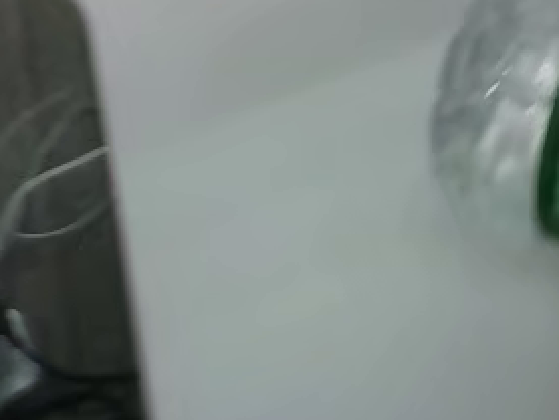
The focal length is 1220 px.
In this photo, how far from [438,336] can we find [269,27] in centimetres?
10.9

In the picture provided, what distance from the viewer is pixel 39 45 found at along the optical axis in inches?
50.50

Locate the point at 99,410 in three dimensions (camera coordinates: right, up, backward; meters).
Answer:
(-0.160, -0.179, -1.092)

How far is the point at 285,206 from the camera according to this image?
329mm

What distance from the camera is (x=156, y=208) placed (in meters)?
0.343

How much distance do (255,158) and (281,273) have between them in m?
0.036

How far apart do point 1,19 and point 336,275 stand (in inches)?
41.93

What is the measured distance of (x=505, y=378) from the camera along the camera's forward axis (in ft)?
0.946

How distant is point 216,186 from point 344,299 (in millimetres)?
52

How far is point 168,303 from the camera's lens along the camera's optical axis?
329 millimetres

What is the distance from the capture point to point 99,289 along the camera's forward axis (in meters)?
1.143

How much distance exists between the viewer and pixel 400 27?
1.116ft

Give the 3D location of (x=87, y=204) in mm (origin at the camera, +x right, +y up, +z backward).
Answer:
(-183, 4, -1186)

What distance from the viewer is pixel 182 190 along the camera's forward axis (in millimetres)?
342

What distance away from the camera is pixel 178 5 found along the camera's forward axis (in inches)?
14.54

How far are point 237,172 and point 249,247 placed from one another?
0.023 m

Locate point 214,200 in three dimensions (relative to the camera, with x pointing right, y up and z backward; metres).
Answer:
(-0.018, 0.002, -0.338)

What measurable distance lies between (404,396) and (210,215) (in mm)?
78
